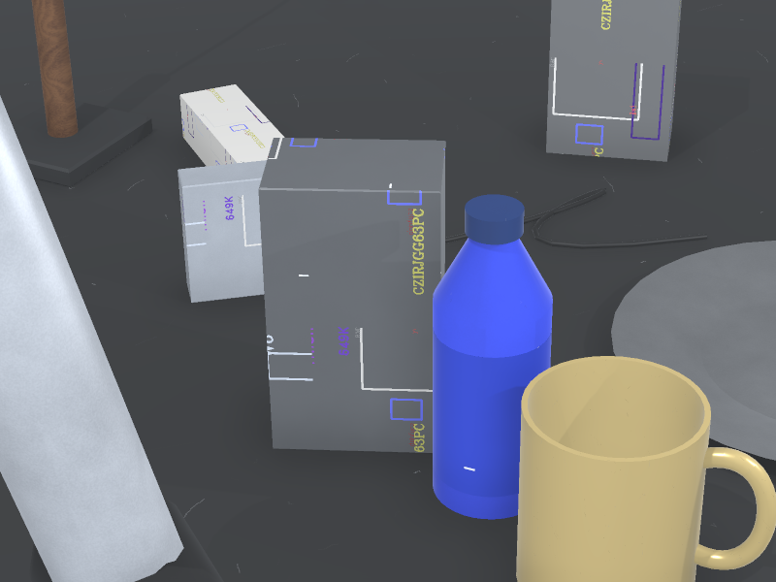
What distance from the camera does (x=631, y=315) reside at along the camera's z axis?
1.097 metres

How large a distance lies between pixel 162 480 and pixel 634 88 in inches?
20.00

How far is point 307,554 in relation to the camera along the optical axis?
0.920 m

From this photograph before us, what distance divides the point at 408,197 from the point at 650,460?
197mm

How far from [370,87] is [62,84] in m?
0.264

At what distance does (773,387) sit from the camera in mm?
1044

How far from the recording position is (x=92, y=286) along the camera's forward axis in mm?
1166

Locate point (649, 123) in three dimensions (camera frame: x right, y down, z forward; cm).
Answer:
(19.4, -12.4, 130.3)

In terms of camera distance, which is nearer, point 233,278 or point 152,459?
point 152,459

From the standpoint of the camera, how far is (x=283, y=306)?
3.128ft

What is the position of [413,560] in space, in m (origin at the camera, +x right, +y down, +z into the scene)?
(0.013, 0.141, 0.915)

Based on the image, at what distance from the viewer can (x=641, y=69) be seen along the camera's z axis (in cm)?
128.3

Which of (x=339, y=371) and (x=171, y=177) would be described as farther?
(x=171, y=177)

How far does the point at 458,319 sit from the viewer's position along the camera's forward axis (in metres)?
0.889

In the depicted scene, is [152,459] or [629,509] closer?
[629,509]

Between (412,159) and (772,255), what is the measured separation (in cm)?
32.8

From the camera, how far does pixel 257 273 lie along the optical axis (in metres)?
1.144
